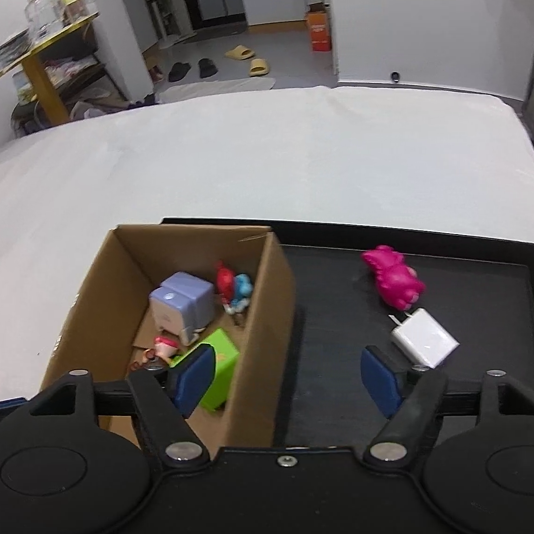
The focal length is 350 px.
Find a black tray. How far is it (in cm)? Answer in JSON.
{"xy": [486, 314], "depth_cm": 28.9}
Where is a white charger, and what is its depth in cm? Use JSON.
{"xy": [424, 338], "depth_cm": 26.9}
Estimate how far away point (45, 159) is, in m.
0.65
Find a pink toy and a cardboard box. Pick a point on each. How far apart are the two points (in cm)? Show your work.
Pink toy: pixel (394, 277), depth ~ 28.9 cm
Cardboard box: pixel (272, 333), depth ~ 24.4 cm
Gap in the image plane ~ 10.9 cm
Depth gap = 28.9 - 24.4 = 4.5 cm
Total distance = sqrt(gap in the image plane**2 + depth gap**2) = sqrt(10.9**2 + 4.5**2) = 11.8 cm
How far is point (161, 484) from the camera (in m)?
0.04
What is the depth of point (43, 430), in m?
0.05
